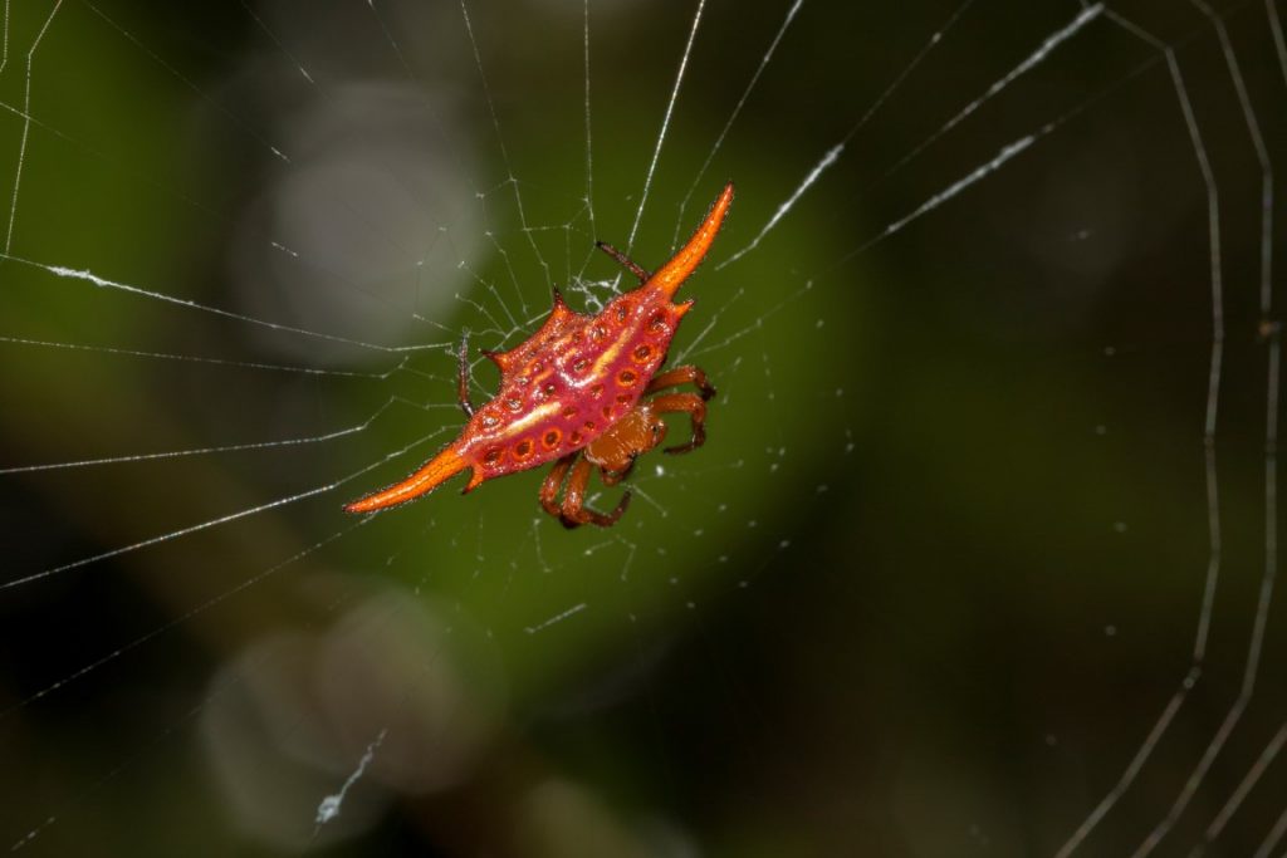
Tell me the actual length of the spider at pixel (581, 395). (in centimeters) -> 1.8 cm
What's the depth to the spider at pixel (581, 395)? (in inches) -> 1.9 in
